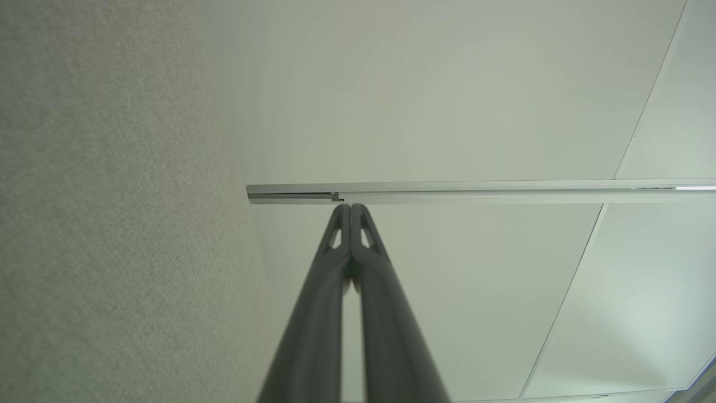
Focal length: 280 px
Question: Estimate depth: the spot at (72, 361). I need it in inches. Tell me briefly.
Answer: About 5.8 inches.

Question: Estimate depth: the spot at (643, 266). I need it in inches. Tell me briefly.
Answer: About 32.6 inches.

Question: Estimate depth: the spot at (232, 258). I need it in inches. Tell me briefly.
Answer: About 13.9 inches.

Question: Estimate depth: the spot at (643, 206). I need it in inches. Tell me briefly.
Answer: About 30.6 inches.

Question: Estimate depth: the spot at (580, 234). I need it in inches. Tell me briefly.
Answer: About 32.3 inches.

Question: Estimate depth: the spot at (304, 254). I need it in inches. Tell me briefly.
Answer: About 33.5 inches.

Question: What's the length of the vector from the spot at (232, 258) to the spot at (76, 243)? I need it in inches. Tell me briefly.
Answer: They're about 8.1 inches apart.

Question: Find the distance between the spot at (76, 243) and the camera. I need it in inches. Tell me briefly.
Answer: Its depth is about 6.0 inches.

